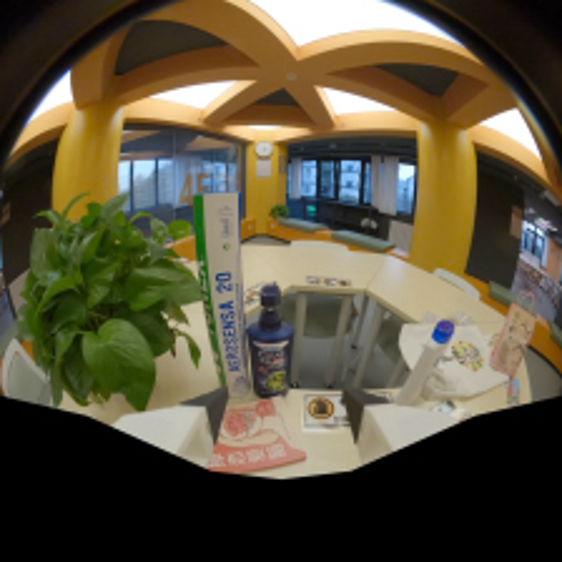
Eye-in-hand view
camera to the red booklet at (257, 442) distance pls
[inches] It's 11.9 inches away.
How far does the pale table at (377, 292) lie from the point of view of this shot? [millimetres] Estimated at 872 millimetres.
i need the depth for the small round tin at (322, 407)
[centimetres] 38.8 centimetres or so.
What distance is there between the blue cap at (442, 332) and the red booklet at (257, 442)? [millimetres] Approximately 372 millimetres.
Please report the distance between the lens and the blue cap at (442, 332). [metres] Approximately 0.292 metres.
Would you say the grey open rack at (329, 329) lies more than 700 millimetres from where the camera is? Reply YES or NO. YES
